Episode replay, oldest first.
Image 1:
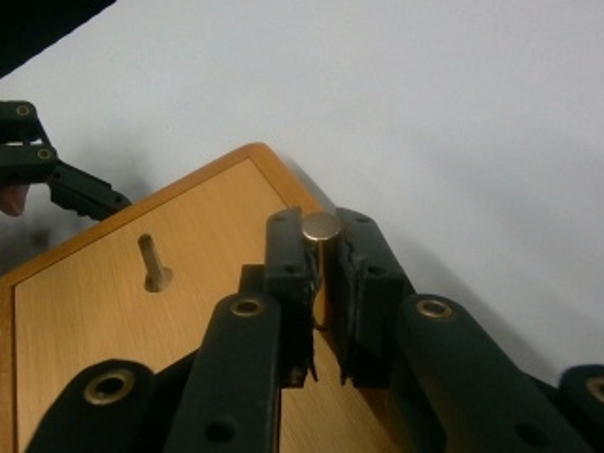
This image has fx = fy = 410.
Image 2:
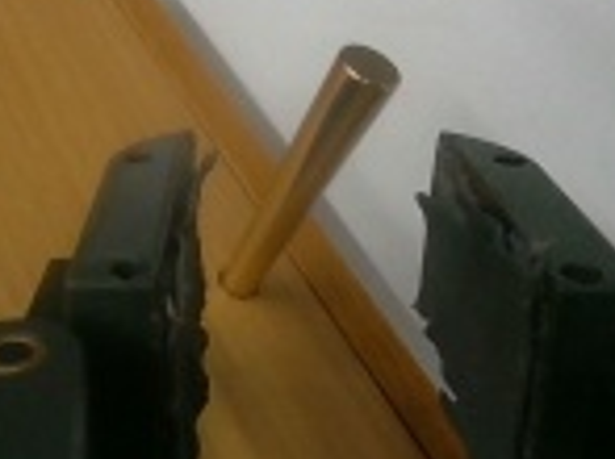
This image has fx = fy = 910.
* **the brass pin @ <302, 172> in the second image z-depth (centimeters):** 11
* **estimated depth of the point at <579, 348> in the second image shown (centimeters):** 7
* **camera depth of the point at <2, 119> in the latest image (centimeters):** 14
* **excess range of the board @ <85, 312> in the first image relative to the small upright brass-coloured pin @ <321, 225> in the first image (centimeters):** 4
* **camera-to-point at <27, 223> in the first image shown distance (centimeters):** 23
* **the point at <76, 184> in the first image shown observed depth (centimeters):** 17
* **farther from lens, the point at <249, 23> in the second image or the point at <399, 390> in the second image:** point at <249, 23> in the second image
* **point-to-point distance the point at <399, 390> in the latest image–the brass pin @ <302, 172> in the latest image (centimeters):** 4
